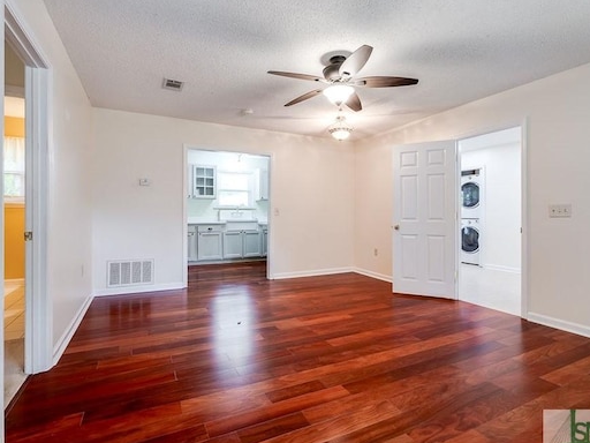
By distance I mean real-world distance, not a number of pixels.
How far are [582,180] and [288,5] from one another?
301 centimetres

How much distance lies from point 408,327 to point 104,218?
3922mm

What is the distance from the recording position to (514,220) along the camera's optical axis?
230 inches

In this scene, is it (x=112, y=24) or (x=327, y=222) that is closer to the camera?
(x=112, y=24)

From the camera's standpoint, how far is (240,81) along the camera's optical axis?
3.17 metres

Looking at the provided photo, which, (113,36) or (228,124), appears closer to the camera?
(113,36)

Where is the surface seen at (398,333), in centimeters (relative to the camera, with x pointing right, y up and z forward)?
(94, -102, 288)

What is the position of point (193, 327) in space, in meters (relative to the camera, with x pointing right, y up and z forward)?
(-0.97, -1.00, 3.00)

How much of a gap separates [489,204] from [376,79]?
510 centimetres

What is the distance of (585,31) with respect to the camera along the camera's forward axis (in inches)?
91.8

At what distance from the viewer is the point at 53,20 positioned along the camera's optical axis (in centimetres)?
217

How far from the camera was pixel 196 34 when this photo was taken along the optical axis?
7.71ft

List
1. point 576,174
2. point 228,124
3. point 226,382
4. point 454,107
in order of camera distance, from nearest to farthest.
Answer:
1. point 226,382
2. point 576,174
3. point 454,107
4. point 228,124

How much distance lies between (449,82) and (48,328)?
408cm

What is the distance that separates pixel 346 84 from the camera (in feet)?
8.47

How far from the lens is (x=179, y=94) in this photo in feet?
11.5

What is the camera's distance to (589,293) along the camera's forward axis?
9.41ft

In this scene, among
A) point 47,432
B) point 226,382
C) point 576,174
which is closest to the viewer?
point 47,432

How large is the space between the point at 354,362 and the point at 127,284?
3.33 m

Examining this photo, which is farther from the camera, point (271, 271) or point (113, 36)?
point (271, 271)

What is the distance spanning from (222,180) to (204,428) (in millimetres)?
6222

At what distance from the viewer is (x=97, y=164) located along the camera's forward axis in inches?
160

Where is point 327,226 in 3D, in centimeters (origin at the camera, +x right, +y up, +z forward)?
(59, -9, 563)
